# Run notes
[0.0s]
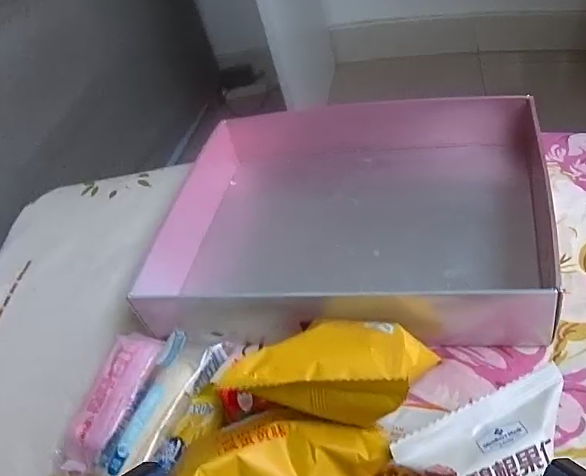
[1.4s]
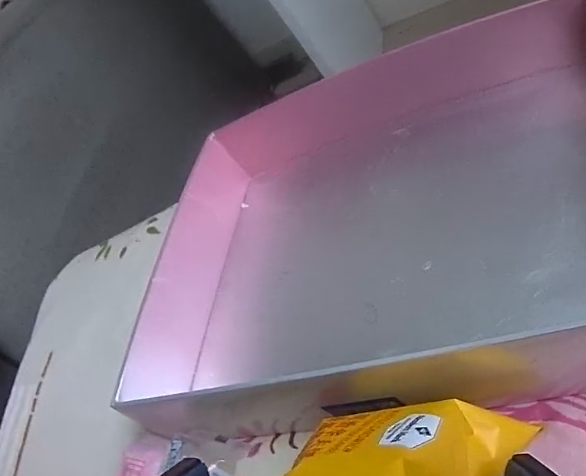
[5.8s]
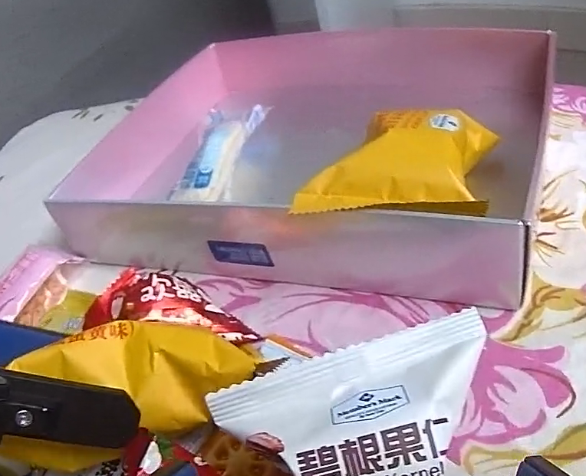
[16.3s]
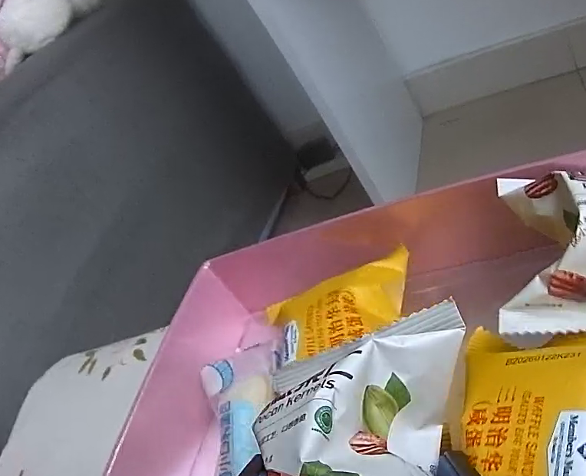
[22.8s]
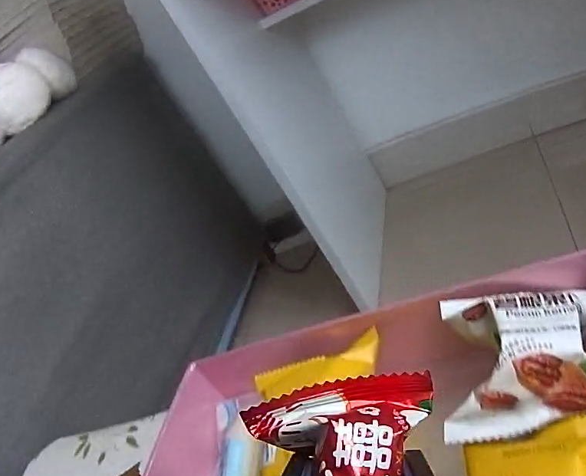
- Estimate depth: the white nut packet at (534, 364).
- Approx. 200 millimeters
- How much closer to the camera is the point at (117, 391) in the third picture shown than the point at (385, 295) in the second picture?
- 97 millimeters
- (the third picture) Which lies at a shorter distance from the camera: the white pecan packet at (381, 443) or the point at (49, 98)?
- The white pecan packet at (381, 443)
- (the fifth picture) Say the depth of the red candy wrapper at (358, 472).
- Approx. 114 millimeters
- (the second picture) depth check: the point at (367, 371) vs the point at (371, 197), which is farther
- The point at (371, 197)
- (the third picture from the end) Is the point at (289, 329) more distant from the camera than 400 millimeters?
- No
